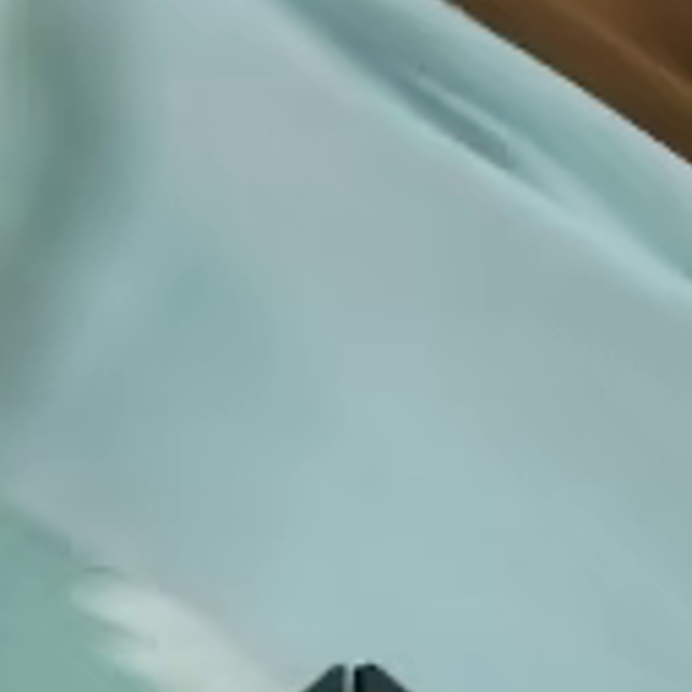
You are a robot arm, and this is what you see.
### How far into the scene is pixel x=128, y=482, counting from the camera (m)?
0.428

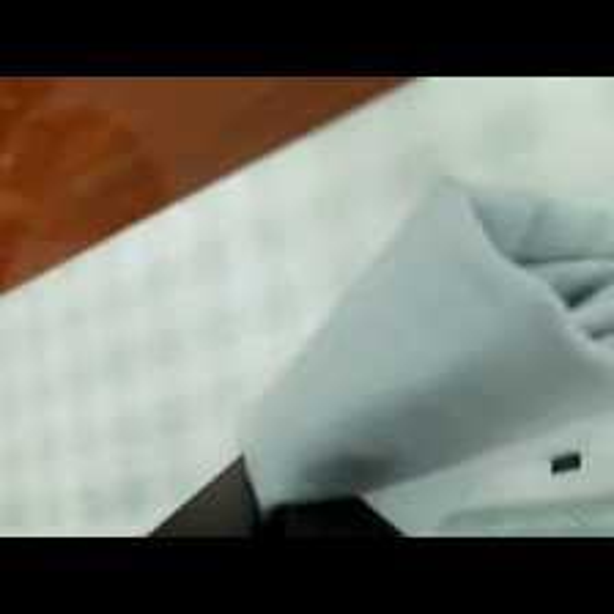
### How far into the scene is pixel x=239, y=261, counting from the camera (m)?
0.665

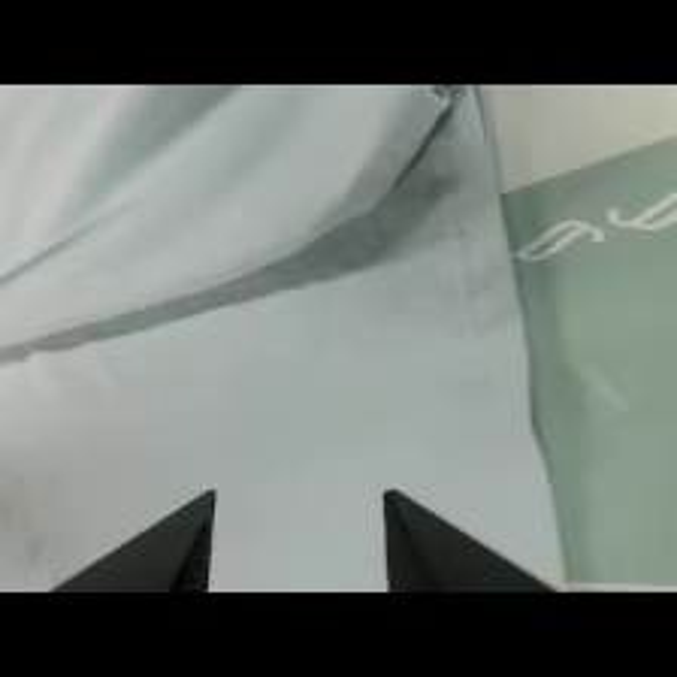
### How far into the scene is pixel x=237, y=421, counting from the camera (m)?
0.334

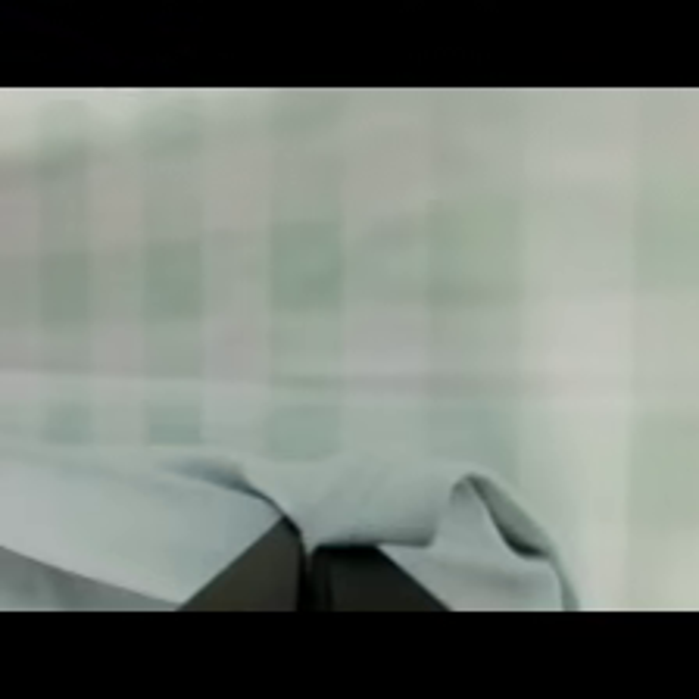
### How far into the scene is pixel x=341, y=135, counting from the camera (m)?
0.329

